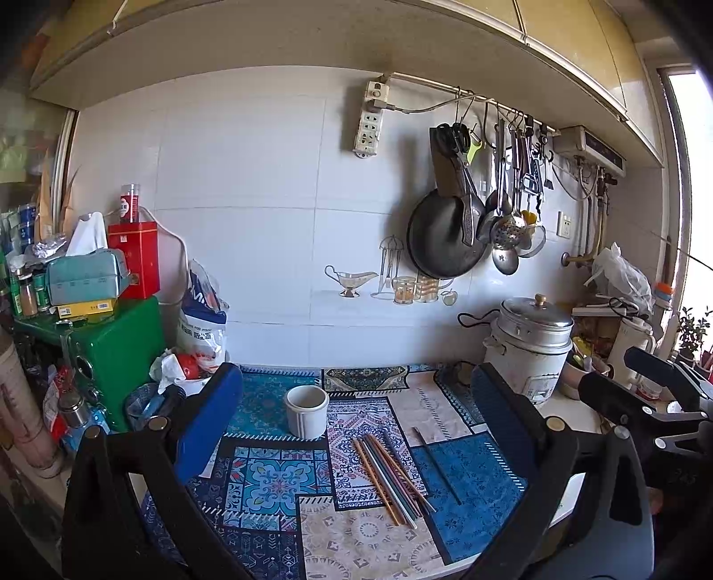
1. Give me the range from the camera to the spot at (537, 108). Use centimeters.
51.8 cm.
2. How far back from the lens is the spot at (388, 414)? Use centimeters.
63.3 cm.
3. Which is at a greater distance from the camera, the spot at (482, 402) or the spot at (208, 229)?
The spot at (208, 229).
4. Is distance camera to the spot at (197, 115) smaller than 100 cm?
Yes.
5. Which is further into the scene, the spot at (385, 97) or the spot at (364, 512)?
The spot at (385, 97).
